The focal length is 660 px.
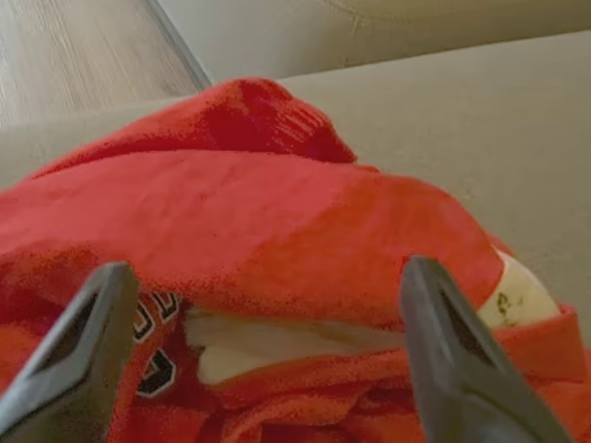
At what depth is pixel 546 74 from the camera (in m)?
0.520

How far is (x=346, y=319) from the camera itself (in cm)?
16.7

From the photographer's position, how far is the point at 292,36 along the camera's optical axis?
67.3 centimetres

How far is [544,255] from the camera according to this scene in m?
0.371

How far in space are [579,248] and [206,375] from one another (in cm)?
27.6

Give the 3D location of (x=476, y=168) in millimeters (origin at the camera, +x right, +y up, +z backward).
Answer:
(114, 34, -424)

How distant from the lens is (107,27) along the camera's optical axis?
3.917ft

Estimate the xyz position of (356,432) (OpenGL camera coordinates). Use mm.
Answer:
(16, -55, -179)

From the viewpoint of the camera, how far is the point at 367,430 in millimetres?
177

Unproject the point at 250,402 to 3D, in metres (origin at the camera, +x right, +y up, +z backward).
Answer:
(-0.012, -0.046, -0.171)

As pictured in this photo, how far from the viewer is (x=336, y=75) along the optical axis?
49.8 centimetres

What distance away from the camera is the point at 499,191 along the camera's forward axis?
0.409 meters

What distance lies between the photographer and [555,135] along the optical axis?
1.503ft
